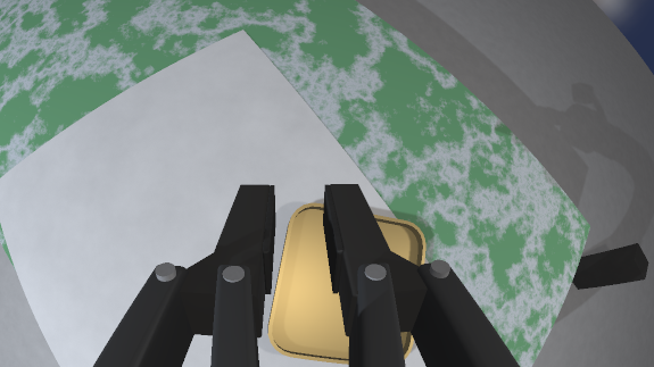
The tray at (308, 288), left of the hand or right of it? right
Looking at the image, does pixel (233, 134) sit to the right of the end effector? Nope.
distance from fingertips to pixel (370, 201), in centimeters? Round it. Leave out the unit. 28
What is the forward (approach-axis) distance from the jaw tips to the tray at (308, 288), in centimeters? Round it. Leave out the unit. 15
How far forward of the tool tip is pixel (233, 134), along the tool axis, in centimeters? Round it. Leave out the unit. 27
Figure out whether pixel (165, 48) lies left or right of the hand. left
